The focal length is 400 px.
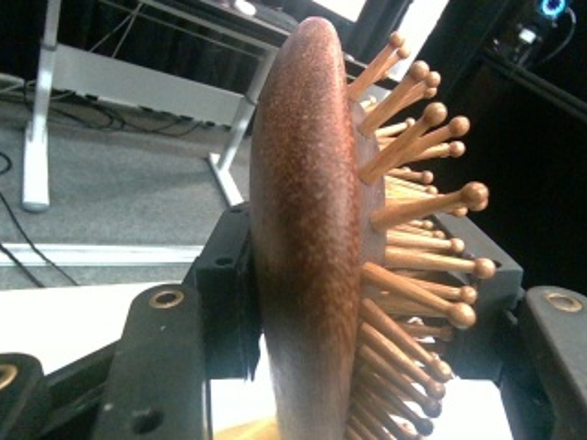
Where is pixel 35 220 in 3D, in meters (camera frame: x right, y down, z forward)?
(-0.798, 0.003, 1.245)

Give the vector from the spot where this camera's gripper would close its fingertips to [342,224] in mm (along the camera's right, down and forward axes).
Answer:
(-4, -7, -48)

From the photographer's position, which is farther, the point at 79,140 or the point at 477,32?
the point at 79,140

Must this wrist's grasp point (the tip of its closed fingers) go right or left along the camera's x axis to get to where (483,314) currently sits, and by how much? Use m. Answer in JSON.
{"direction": "right", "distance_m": 0.027}

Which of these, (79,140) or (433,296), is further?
(79,140)

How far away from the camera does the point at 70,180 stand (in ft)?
4.726

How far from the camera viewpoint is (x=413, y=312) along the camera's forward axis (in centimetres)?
8.0

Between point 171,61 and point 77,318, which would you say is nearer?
point 77,318

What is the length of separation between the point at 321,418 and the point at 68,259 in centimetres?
130.5

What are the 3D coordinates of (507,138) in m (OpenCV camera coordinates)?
(0.663, -0.253, 1.215)

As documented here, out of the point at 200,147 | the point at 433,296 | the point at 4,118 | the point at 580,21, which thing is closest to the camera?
the point at 433,296

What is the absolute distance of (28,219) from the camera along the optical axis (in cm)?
124.0

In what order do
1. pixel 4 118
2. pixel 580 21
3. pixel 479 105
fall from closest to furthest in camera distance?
pixel 580 21 → pixel 479 105 → pixel 4 118

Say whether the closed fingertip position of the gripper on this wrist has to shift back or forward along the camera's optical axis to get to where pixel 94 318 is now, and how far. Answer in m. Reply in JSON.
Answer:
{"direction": "forward", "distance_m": 0.272}

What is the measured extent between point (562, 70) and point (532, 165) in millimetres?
285

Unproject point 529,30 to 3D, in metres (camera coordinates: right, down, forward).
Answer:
(0.702, -0.565, 1.160)

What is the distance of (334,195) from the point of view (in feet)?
0.216

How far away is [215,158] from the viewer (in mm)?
1919

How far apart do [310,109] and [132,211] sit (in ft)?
4.928

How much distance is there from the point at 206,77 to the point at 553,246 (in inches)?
57.30

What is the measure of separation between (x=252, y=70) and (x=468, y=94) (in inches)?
36.65

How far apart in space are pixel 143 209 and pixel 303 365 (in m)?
1.521

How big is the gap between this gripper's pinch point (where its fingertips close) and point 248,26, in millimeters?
965

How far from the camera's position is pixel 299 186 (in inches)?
2.63

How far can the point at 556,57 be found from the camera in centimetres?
113.9

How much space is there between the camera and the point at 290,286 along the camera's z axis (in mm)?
68

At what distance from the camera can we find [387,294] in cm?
8.0
